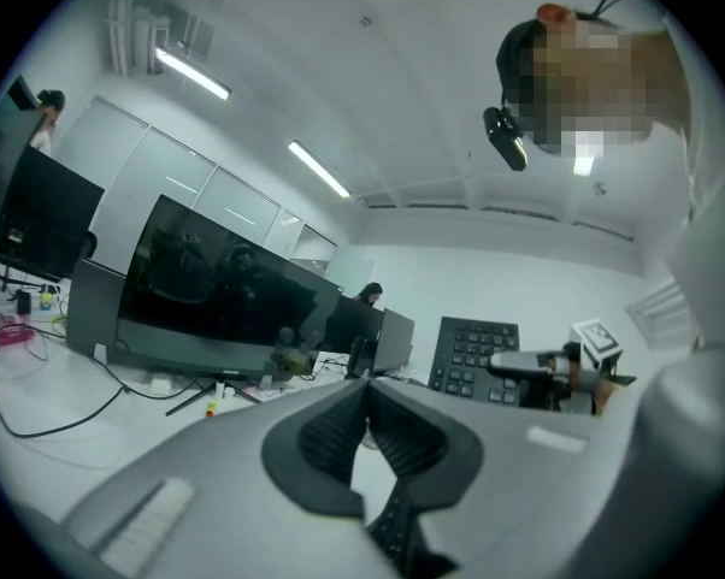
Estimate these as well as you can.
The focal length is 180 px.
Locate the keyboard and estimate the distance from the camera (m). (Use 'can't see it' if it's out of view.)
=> (473, 355), 0.24 m
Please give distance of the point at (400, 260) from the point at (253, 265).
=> 2.92 m
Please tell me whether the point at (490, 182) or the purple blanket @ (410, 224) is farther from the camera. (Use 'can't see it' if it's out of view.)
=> can't see it
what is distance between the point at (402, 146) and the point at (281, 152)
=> 2.00 m
